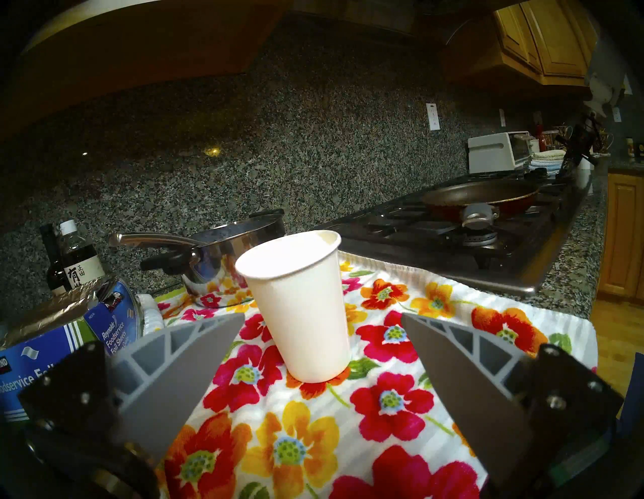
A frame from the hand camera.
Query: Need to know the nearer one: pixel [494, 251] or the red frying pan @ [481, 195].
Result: Pixel [494, 251].
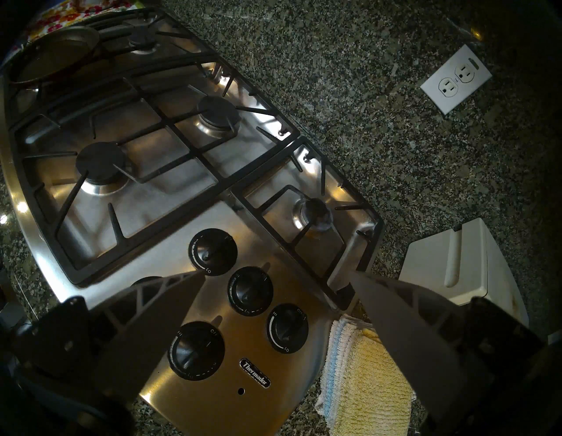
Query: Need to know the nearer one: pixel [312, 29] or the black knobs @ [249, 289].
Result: The black knobs @ [249, 289].
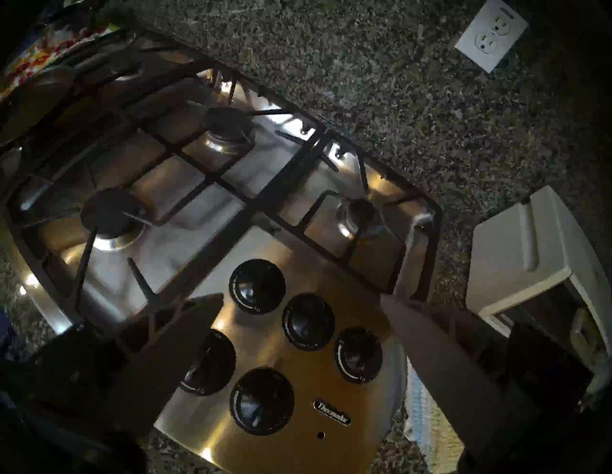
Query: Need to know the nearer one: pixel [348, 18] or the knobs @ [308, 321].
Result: The knobs @ [308, 321].
